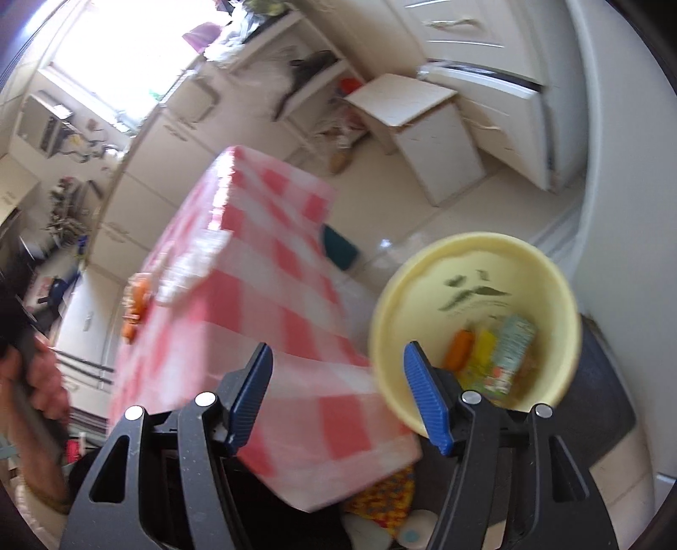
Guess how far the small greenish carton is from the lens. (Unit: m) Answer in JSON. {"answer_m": 0.303}
